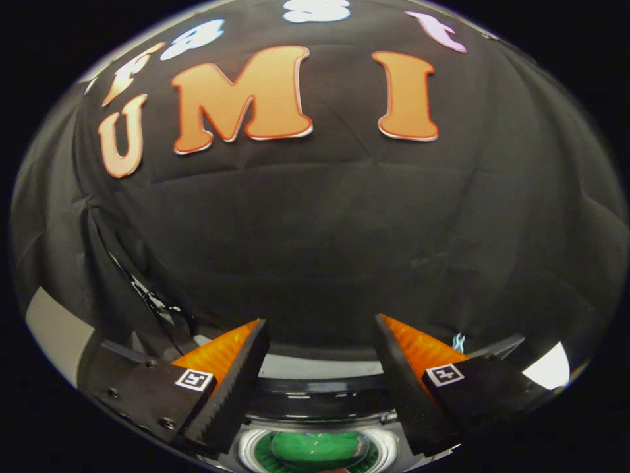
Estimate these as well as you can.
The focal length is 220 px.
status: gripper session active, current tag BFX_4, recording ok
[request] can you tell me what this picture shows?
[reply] a fisheye view of colorful letters spelling "fast umi" on a dark cloth, with the two black and orange jaws of a gripper at the bottom.
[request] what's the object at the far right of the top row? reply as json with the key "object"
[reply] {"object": "a pink-purple letter t"}
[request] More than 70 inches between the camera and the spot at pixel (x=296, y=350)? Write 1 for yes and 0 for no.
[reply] 0
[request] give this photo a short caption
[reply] colorful letters above a gripper's jaws
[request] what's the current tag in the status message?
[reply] the current tag is BFX_4.
